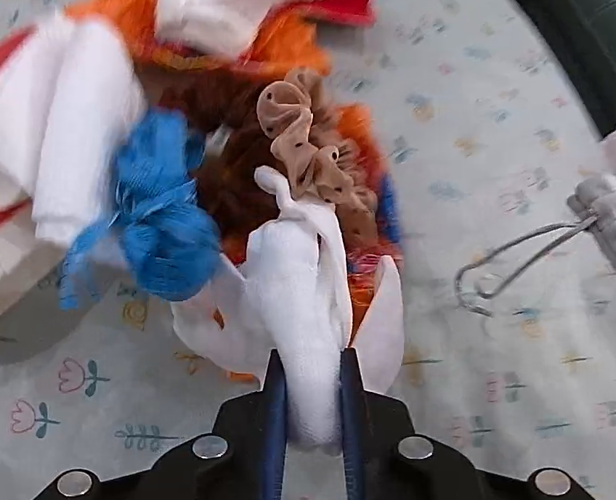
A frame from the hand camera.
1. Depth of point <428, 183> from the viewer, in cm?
23.5
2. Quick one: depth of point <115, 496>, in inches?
2.7
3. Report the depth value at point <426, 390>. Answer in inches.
7.5
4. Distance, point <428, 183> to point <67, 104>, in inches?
7.1
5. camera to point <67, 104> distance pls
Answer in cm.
13.6
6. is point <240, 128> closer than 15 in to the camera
yes
